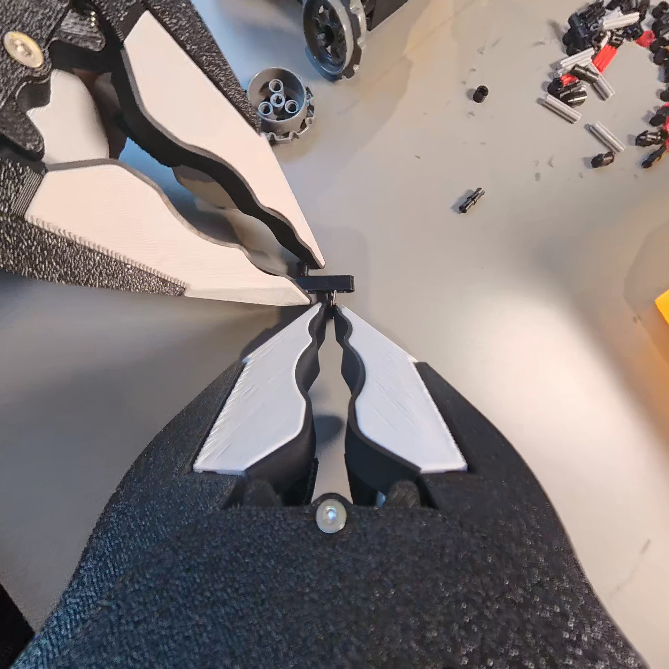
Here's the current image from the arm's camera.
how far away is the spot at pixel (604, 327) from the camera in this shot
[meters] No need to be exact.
Around 0.17 m
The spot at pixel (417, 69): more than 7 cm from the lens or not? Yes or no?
Yes
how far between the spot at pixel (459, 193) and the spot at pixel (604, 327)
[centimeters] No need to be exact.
Around 12 cm
